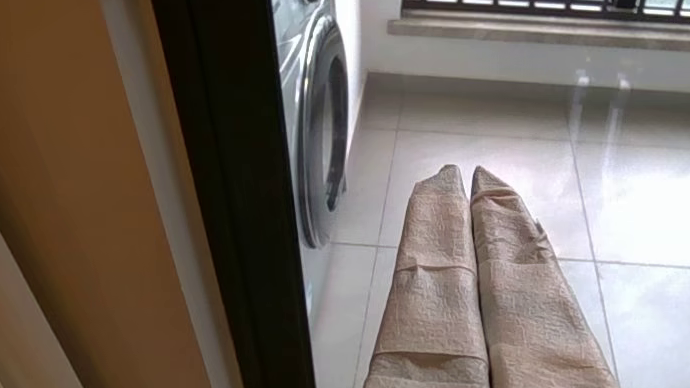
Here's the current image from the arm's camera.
Report the depth value at the point at (x=80, y=271). [inches] Round it. Digits only. 30
What distance separates the point at (x=491, y=70) from the camera, in inches? Round it. Digits only. 85
please estimate depth for the point at (x=496, y=87)
[inches] Round it. Digits only. 86
